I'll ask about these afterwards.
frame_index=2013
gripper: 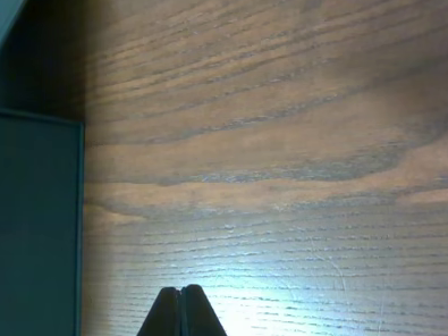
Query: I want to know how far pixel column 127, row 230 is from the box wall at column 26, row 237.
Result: 2.4 inches
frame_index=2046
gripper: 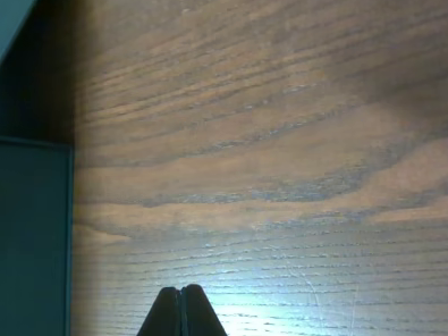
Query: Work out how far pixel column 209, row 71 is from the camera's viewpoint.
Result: 8.5 inches
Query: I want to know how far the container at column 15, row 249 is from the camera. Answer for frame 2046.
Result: 8.2 inches
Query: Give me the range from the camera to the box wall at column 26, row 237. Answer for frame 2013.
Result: 7.9 inches
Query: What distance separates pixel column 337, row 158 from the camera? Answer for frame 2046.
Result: 7.4 inches
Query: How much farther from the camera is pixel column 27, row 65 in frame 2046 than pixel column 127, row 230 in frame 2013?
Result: 1.7 inches
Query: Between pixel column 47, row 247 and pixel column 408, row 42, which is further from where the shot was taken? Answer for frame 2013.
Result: pixel column 47, row 247
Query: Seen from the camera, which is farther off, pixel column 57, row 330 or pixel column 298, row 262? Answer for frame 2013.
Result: pixel column 57, row 330
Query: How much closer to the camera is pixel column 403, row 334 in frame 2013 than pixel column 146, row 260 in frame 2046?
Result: 2.1 inches
